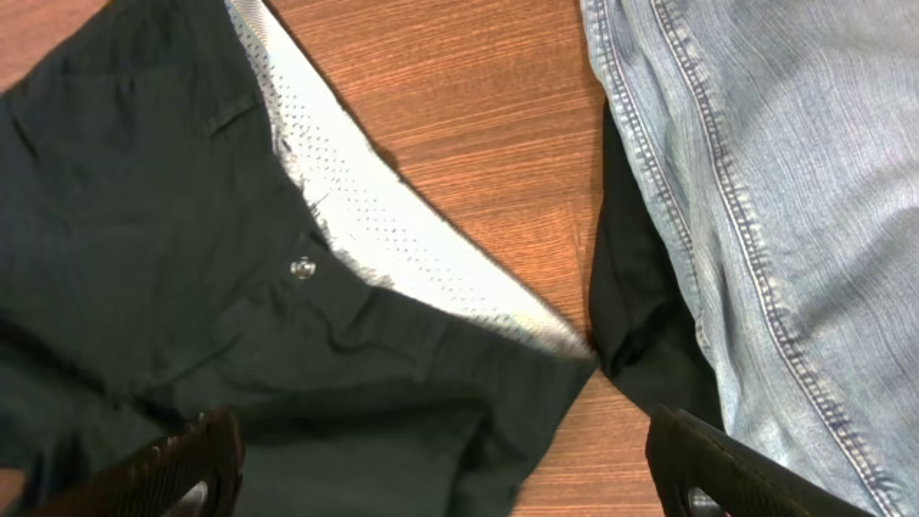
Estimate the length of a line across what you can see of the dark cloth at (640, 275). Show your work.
Real span ≈ 5.1 cm
Edge pixels: (589, 295), (670, 264)
Span in pixels = √((670 − 589)² + (295 − 264)²) = 87 px
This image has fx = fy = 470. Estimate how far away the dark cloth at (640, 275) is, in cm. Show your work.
Distance = focal length × real span ÷ span in pixels = 470 × 5.1 ÷ 87 = 27.6 cm
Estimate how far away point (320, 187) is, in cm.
32.4
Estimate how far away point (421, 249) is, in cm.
31.5
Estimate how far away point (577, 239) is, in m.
0.302
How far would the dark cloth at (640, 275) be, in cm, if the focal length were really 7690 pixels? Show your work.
Distance = focal length × real span ÷ span in pixels = 7690 × 5.1 ÷ 87 = 450.8 cm
